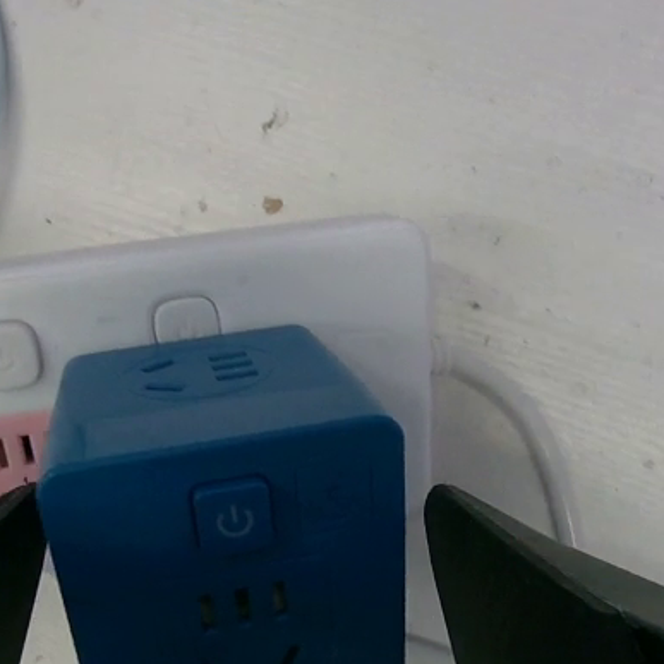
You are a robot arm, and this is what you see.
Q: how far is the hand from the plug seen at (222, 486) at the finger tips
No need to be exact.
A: About 2 inches straight-line.
